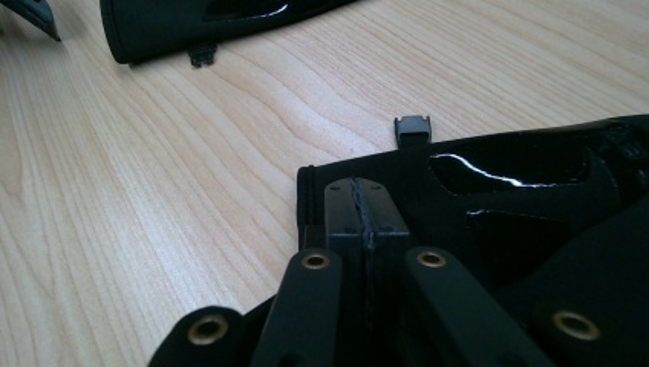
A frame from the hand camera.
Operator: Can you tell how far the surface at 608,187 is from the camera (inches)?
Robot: about 3.7 in
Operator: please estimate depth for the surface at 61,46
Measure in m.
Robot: about 0.188 m
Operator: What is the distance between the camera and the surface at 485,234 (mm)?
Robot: about 93 mm
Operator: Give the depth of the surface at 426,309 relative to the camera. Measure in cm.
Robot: about 5.7 cm
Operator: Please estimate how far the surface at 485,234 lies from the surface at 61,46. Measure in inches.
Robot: about 9.3 in
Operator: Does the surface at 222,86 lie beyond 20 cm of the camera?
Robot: no
